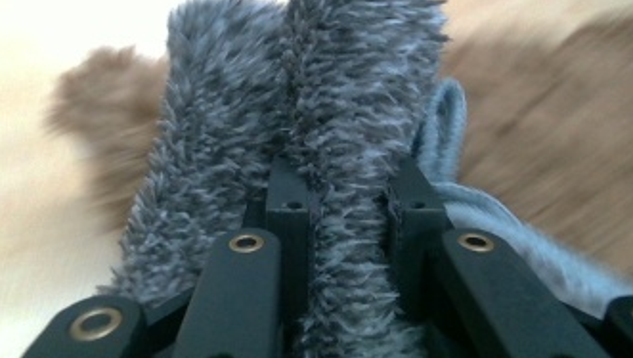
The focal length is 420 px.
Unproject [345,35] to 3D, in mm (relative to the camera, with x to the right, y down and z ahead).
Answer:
(7, -34, 99)

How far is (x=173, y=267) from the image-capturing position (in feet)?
0.326

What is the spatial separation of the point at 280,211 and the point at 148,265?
4.0 cm

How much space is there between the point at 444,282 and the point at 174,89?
86 mm

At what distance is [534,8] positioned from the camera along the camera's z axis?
342 millimetres

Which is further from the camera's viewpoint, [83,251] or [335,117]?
[83,251]

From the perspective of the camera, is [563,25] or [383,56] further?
[563,25]

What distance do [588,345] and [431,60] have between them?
7.2 centimetres

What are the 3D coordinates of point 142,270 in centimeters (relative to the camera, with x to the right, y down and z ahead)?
(-4.2, 2.2, 9.9)

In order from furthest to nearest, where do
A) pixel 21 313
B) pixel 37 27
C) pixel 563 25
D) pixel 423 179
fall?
pixel 563 25 > pixel 37 27 > pixel 21 313 > pixel 423 179

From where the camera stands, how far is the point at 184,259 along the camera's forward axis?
0.100 meters

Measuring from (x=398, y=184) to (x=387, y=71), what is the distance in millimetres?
27

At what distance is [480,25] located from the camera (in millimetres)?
310

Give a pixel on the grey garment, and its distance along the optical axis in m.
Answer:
[327,83], 0.097 m

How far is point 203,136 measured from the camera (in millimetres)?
109

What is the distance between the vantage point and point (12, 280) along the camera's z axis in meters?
0.155

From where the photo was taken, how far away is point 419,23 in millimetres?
103

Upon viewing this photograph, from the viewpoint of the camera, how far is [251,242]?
7.9 cm
